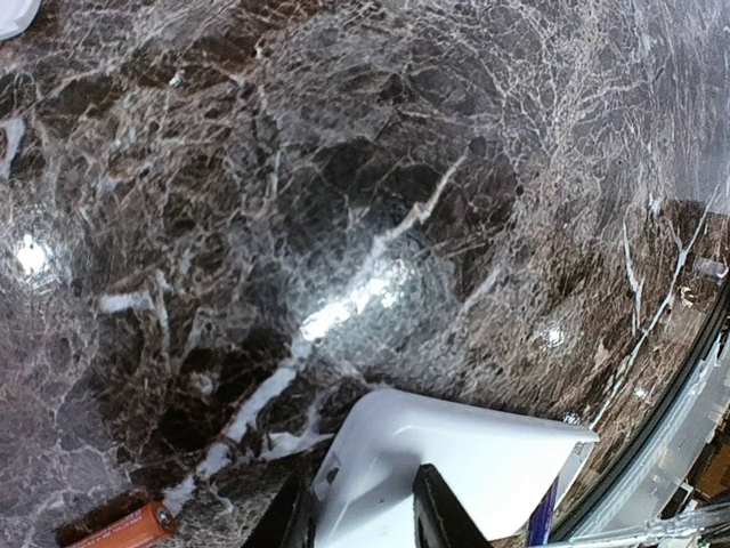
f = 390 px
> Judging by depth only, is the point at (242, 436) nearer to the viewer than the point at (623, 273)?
Yes.
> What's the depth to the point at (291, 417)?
0.093 meters.
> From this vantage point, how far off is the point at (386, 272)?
0.094 meters.
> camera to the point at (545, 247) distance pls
0.118 meters.
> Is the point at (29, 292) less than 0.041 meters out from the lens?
No.
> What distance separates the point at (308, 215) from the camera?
0.083 meters.
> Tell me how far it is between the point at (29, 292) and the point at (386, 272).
0.081 meters.
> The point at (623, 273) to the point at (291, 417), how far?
0.152 meters.
